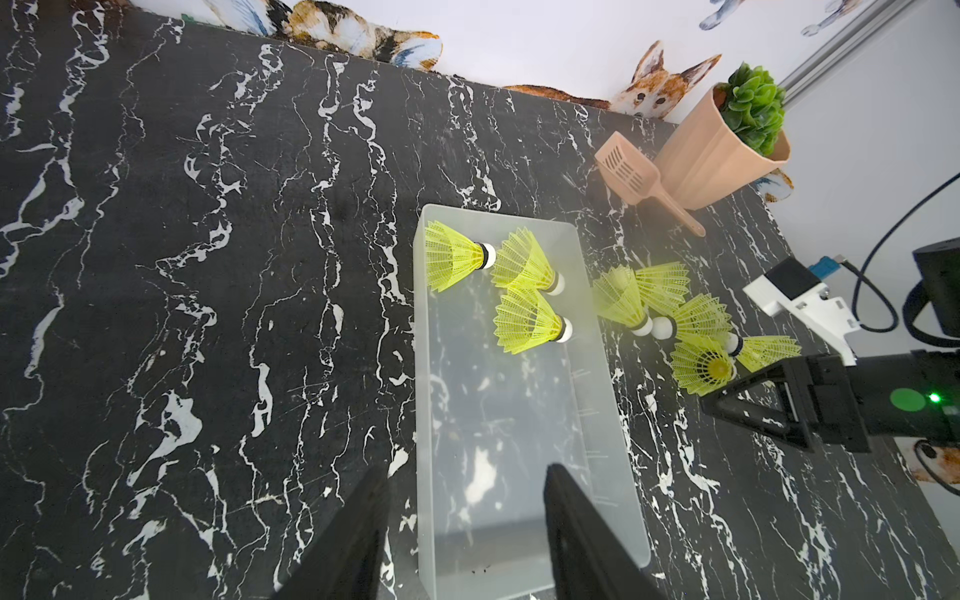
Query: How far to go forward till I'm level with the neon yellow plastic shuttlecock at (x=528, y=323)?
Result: around 20.6 cm
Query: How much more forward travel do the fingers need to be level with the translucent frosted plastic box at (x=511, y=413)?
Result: around 17.4 cm
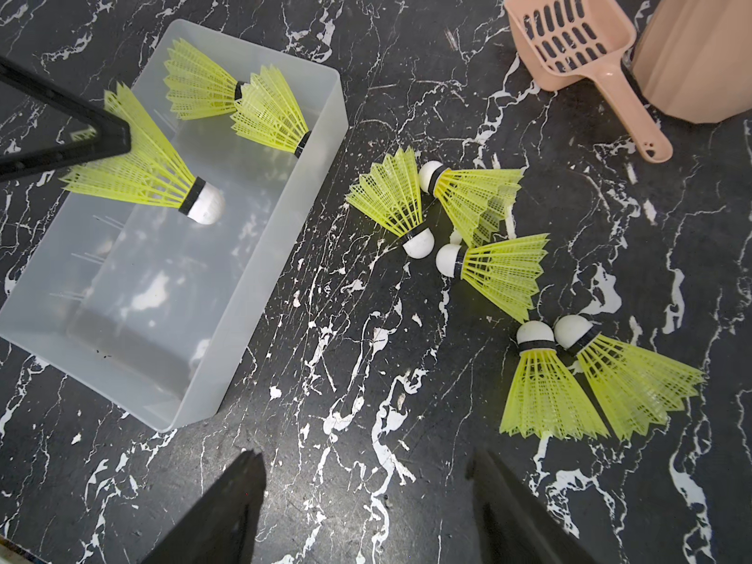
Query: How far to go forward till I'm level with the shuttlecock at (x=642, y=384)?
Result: around 9.6 cm
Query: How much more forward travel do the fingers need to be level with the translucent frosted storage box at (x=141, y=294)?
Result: around 19.9 cm
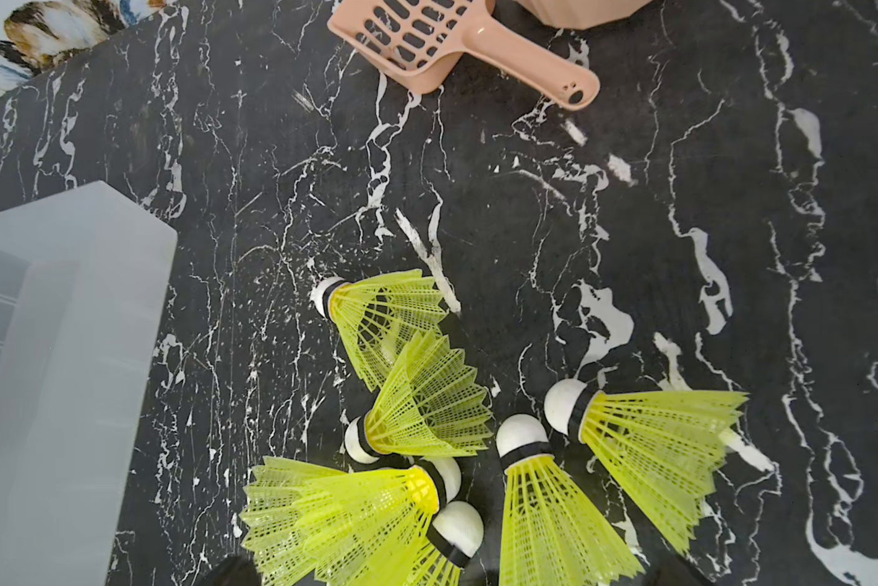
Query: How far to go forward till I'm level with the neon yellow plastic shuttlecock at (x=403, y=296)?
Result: around 17.4 cm
